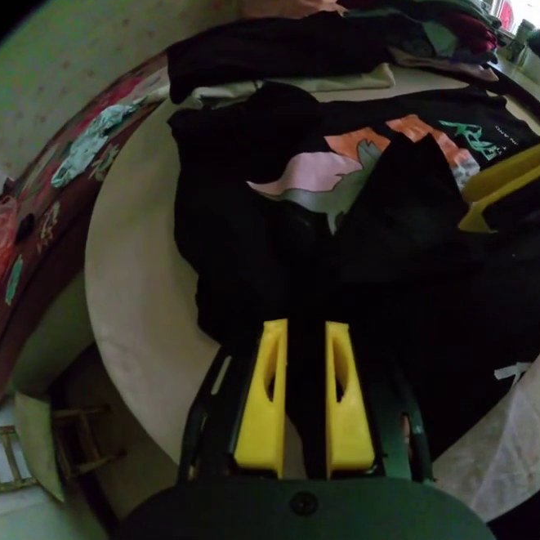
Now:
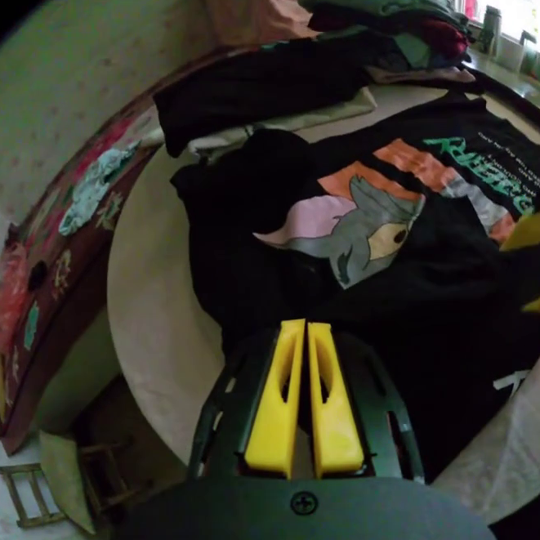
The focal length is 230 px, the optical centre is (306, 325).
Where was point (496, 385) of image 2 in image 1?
[497, 374]
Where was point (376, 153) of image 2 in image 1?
[388, 123]
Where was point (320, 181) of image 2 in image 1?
[326, 139]
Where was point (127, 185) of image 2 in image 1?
[124, 136]
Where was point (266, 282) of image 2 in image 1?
[254, 231]
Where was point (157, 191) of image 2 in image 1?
[152, 138]
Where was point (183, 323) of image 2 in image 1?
[158, 271]
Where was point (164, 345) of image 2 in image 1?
[136, 294]
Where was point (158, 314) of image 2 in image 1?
[133, 262]
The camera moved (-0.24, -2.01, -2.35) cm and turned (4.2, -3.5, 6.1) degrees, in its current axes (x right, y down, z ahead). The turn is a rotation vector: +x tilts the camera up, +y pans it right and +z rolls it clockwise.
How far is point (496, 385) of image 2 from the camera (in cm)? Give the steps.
Same point in image 1: (497, 374)
Lens distortion: too large to triangulate
Depth ≈ 15.6 cm
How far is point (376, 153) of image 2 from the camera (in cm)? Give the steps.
Same point in image 1: (388, 123)
Lens distortion: too large to triangulate
Depth ≈ 24.1 cm
